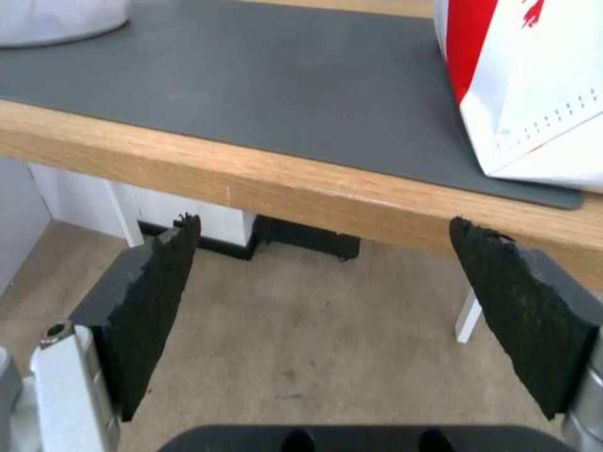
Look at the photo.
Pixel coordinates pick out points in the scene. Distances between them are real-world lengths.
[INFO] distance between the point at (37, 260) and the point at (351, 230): 153.7 cm
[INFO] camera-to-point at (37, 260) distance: 124.9 cm
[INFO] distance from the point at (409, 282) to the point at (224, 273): 73.7 cm
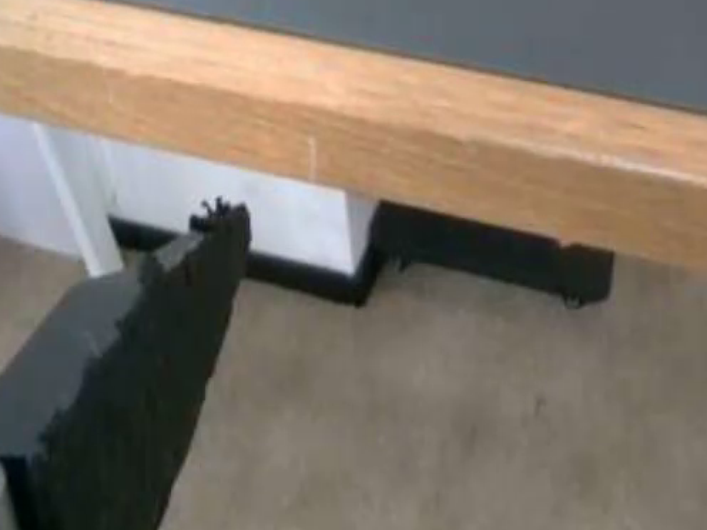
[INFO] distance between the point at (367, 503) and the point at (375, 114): 91.3 cm
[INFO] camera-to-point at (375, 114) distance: 20.1 cm
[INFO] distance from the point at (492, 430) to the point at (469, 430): 3.7 cm
